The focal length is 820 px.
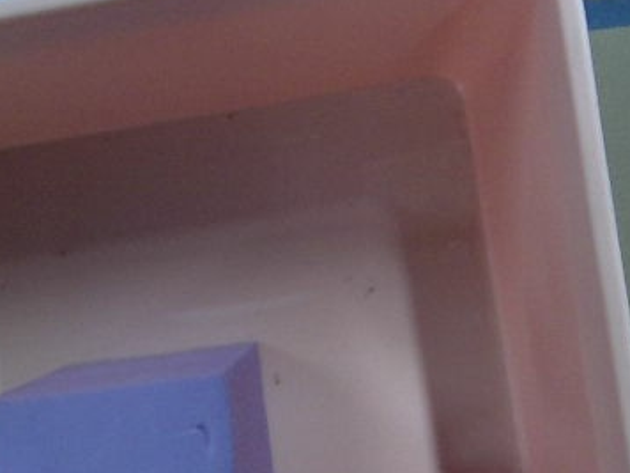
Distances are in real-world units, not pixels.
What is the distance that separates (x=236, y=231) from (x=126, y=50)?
0.084 m

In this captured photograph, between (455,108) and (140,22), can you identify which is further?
(455,108)

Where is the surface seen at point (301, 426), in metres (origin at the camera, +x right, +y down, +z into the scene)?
(-0.004, 0.059, 0.256)

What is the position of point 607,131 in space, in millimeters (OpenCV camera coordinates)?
(90, -32, 250)

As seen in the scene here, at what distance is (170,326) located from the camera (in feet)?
0.850

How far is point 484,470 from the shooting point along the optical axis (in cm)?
25.1

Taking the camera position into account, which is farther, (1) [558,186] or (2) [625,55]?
(2) [625,55]

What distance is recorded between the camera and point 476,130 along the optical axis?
0.247 meters

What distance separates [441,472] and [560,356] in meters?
0.076

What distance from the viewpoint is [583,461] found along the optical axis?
0.603 ft

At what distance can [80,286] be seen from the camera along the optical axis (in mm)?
261

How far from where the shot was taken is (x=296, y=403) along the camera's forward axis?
10.07 inches

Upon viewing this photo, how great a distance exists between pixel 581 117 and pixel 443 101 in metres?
0.105

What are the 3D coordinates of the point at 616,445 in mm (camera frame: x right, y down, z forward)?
(57, 39, 156)

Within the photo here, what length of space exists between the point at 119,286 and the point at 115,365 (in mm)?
28

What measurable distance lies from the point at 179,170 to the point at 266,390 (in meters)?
0.074

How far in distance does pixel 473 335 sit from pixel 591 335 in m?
0.092

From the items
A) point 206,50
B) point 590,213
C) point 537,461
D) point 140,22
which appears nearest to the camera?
point 590,213

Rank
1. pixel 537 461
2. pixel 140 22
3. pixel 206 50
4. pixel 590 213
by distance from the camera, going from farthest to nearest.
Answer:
pixel 537 461 → pixel 206 50 → pixel 140 22 → pixel 590 213

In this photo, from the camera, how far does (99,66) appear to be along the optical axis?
195 mm

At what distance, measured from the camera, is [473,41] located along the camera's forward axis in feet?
0.699

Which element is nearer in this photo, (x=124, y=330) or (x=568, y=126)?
(x=568, y=126)

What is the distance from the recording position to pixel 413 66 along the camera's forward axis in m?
0.239
